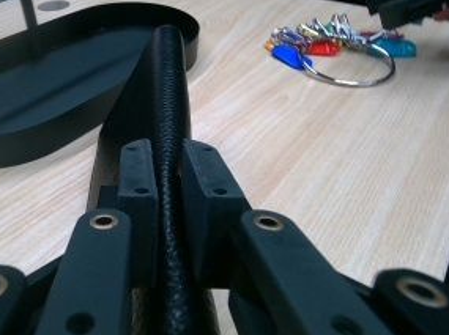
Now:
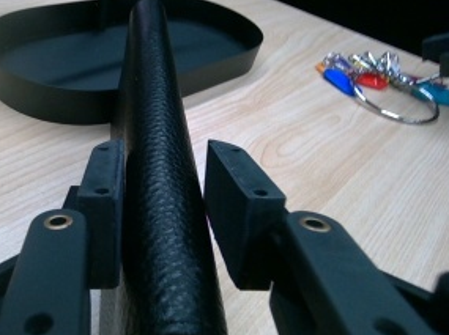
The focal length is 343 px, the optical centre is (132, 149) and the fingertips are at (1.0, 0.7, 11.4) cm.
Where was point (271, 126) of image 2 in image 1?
[212, 123]
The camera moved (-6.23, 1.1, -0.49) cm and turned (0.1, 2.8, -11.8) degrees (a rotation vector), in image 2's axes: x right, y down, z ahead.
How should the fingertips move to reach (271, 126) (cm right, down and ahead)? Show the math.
In image 1: (212, 123)
Lens distortion: small
With the camera's turn undone = (212, 123) rotated by (-0.1, -2.8, 11.8) degrees = (198, 139)
Shift in x = 198 - 271 = -73 px
Pixels from centre = 198 - 132 = 66 px
Depth = (focal length * move right - pixels from centre * move ahead) / shift = (343 * (-6.23) - 66 * (-0.49)) / (-73) = (-2136.89 - (-32.34)) / (-73) = -2104.55 / (-73) = 28.8 cm
Right of the camera = (x - centre x) * depth / focal length = (271 - 132) * 28.8 / 343 = 11.7 cm
Down from the camera = (y - centre y) * depth / focal length = (126 - 149) * 28.8 / 343 = -1.9 cm
Offset = (right, down, depth) - fingertips = (11.7, -1.9, 28.8) - (1.0, 0.7, 11.4) = (10.7, -2.6, 17.4) cm
Between the fingers? no
